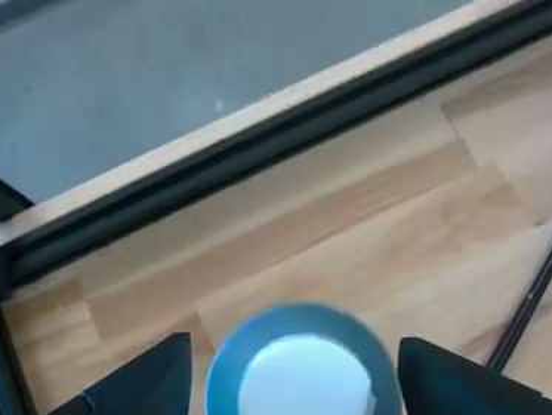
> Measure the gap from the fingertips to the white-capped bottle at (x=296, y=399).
1.7 centimeters
